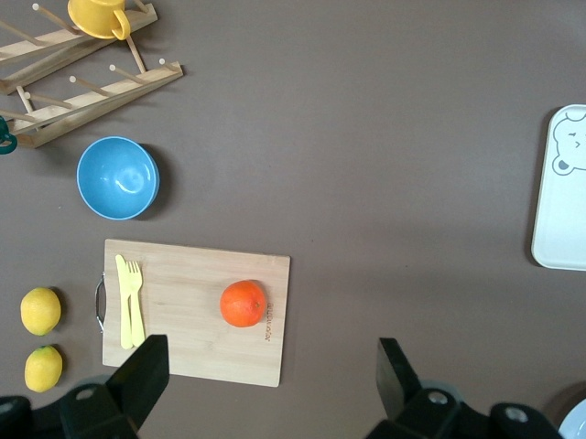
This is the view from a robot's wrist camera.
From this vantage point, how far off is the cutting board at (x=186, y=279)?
62.3 cm.

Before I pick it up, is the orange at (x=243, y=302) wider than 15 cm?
No.

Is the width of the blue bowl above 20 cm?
No.

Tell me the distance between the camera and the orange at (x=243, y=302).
55.1 cm.

